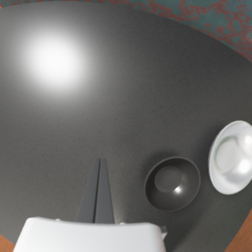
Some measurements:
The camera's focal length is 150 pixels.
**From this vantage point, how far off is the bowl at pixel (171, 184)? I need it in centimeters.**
approximately 30.6cm

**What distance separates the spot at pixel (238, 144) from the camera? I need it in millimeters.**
approximately 303mm

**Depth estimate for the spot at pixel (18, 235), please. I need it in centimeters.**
approximately 30.8cm

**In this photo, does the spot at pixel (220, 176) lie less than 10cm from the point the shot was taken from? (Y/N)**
N

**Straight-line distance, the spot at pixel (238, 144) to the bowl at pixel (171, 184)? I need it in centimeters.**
approximately 20.1cm

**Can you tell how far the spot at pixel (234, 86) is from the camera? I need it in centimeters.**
approximately 31.2cm

